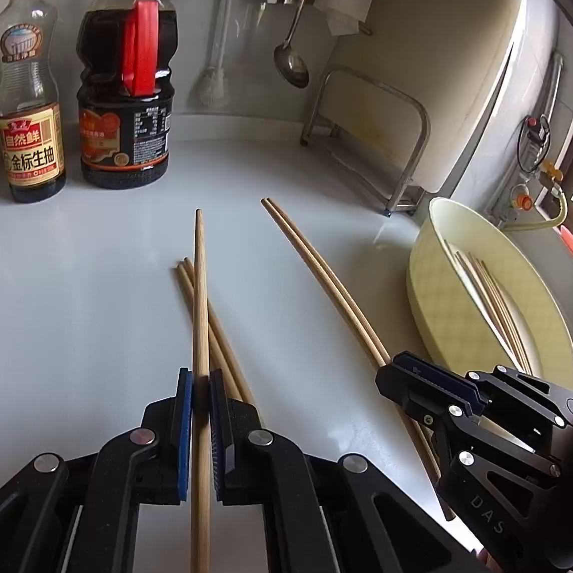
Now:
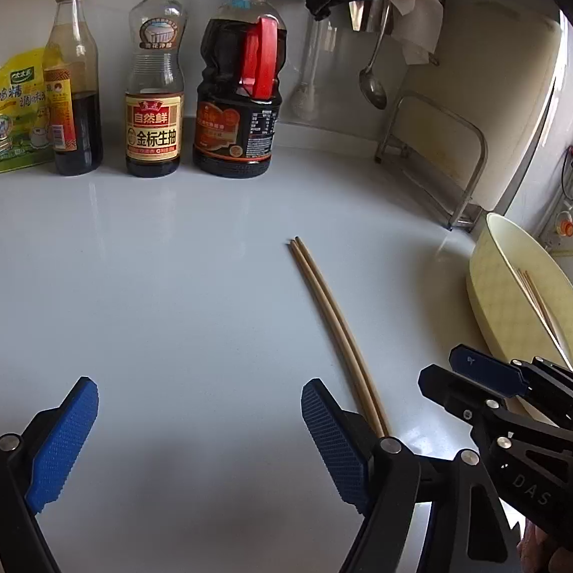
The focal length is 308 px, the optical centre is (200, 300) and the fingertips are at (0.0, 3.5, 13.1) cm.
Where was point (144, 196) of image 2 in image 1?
[35, 222]
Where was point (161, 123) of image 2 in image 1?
[34, 143]
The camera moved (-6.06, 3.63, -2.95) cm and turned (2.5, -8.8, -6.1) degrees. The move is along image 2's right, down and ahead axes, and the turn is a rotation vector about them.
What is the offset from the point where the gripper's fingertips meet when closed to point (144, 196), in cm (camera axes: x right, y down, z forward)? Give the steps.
Same point in image 1: (35, 222)
Lens distortion: too large to triangulate
Depth by eye ≈ 30.4 cm
Right of the camera ≈ -5.8 cm
Down from the camera ≈ -10.8 cm
From the fingertips = (right, down, depth) − fingertips = (-5.8, -10.8, 30.4) − (0.0, 3.5, 13.1) = (-5.8, -14.3, 17.3) cm
Between the fingers? no
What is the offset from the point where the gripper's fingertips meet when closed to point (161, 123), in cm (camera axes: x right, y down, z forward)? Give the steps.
Same point in image 1: (34, 143)
Lens distortion: too large to triangulate
Depth by eye ≈ 28.2 cm
Right of the camera ≈ -4.1 cm
Down from the camera ≈ -18.5 cm
From the fingertips = (right, down, depth) − fingertips = (-4.1, -18.5, 28.2) − (0.0, 3.5, 13.1) = (-4.1, -22.0, 15.1) cm
Between the fingers? no
